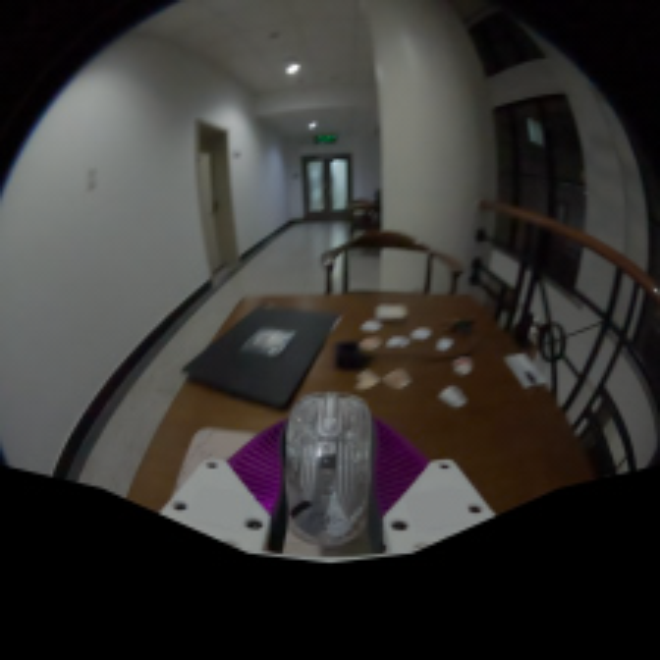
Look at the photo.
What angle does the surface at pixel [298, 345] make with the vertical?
roughly 87 degrees
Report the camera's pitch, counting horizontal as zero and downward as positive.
roughly 32 degrees
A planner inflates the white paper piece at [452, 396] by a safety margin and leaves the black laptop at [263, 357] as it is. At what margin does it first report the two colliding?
roughly 9.0 inches
